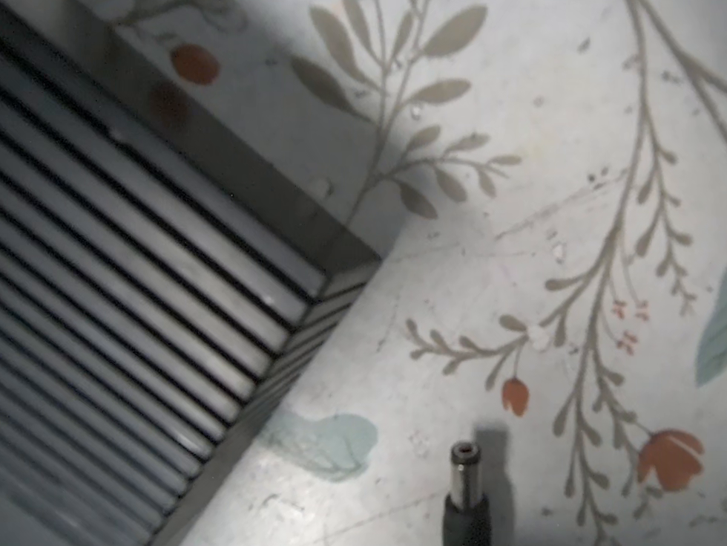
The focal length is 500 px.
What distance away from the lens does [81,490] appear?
0.074m

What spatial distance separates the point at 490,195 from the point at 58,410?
6.7 centimetres

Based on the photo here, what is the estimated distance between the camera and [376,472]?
3.63 inches

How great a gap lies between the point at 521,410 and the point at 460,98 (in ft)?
0.169

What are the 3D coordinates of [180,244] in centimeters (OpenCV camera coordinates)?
(-2.1, -0.3, 6.7)

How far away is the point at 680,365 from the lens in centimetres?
7.7

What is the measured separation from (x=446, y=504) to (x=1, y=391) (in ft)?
0.219

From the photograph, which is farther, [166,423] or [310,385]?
[310,385]

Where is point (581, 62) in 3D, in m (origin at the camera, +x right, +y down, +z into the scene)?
(0.035, -0.032, 0.078)

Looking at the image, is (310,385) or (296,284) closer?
(296,284)

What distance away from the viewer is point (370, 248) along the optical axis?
0.285 feet

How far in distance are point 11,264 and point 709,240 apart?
100 millimetres

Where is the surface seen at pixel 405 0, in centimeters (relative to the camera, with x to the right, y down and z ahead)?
(0.8, -4.1, 8.4)

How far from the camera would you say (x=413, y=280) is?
0.087 metres

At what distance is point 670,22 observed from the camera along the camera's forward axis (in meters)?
0.074

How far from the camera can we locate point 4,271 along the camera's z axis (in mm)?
73

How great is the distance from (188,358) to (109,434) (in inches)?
0.58

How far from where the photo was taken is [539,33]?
0.079 meters

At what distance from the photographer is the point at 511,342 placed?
8.4 centimetres

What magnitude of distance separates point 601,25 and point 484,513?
8.0 cm
